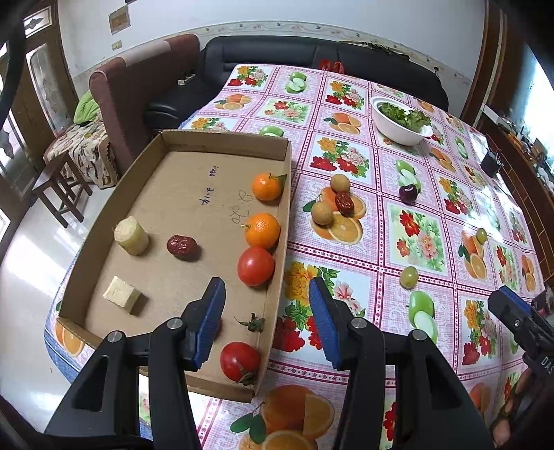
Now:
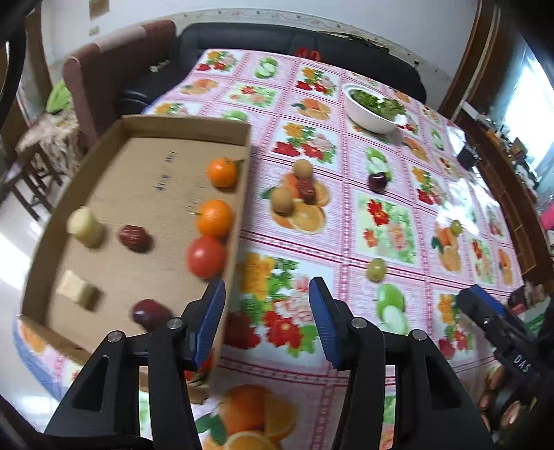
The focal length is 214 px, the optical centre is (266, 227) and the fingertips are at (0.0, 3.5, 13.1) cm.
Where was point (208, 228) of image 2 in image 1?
[257, 240]
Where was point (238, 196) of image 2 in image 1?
[283, 210]
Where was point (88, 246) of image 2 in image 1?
[134, 255]
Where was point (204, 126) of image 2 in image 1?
[244, 141]
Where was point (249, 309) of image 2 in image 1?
[294, 314]
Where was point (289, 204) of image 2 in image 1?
[330, 216]
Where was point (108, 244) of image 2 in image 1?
[155, 252]
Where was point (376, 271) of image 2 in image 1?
[408, 279]
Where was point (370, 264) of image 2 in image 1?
[403, 273]
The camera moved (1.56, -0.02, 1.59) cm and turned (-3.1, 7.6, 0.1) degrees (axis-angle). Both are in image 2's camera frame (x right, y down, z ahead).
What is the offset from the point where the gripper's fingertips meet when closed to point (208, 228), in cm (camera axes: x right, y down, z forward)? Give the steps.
Same point in image 1: (257, 240)
Lens distortion: too large to triangulate
Depth by eye ~ 17.9 cm
Right of the camera ~ -5.0 cm
Down from the camera ~ 0.2 cm
Offset = (right, down, depth) - fingertips = (-5.0, 0.2, 17.9) - (0.0, 3.5, 13.1) = (-5.0, -3.3, 4.8) cm
Is that point where the fingertips would close? no
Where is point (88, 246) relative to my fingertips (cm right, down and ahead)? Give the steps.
Same point in image 1: (134, 255)
Lens distortion: too large to triangulate
Depth by eye ~ 16.5 cm
Right of the camera ~ -18.7 cm
Down from the camera ~ 2.1 cm
Offset = (right, down, depth) - fingertips = (-18.7, 2.1, 16.5) - (0.0, 3.5, 13.1) = (-18.7, -1.4, 3.4) cm
Is that point where the fingertips would close? no
